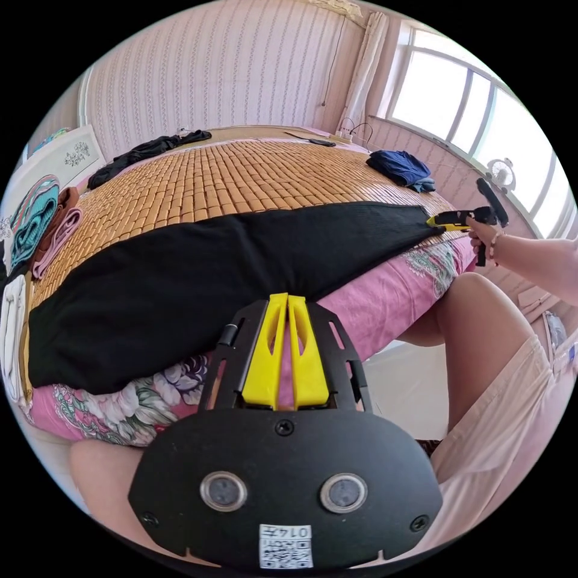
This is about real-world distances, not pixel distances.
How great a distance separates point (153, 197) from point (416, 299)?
2.113 feet

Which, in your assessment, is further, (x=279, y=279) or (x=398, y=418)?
(x=398, y=418)

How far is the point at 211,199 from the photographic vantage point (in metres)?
0.308

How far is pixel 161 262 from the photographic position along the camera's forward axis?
0.192 metres

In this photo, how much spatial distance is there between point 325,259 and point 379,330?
13.0cm

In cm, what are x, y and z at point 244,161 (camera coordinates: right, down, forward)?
(-16.0, -46.5, 47.2)

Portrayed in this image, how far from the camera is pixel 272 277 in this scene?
20.9cm

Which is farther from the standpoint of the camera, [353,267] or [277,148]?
[277,148]

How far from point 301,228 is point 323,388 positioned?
25.0 cm

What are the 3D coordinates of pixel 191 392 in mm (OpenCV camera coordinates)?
(-104, 102, 142)

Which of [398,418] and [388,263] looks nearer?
[388,263]

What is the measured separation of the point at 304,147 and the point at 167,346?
40.90 inches

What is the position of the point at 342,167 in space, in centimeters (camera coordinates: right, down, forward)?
(22.0, -53.6, 57.4)

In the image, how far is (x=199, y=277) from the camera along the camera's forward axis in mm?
191

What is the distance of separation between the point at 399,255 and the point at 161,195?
1.898ft

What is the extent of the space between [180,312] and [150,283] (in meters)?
0.066

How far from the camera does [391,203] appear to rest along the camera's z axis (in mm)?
417

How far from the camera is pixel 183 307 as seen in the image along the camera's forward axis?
0.169 m

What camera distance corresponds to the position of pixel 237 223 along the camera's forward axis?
0.817ft

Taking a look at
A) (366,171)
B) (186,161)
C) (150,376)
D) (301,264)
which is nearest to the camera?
(150,376)

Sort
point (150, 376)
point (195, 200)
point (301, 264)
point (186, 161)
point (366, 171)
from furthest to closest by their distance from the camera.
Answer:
point (366, 171)
point (186, 161)
point (195, 200)
point (301, 264)
point (150, 376)

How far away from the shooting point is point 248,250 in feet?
0.722

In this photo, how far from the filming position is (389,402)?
68.1cm
